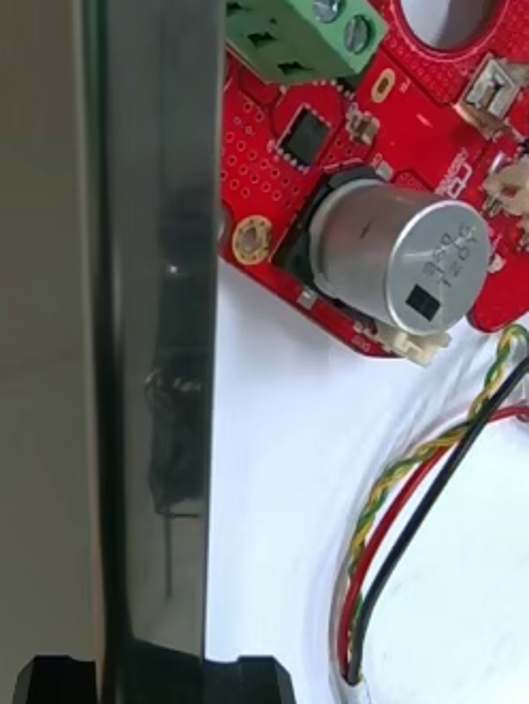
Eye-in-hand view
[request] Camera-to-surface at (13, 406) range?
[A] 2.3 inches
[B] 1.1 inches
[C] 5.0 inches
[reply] C
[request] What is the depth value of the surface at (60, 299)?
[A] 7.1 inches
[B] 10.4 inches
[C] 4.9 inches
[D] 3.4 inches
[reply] C
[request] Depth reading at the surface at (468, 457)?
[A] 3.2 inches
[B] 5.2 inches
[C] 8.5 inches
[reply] C
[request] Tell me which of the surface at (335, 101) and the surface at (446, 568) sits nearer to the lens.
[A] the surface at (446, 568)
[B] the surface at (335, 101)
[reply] B
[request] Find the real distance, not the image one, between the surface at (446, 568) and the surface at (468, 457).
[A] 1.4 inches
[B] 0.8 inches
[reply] A
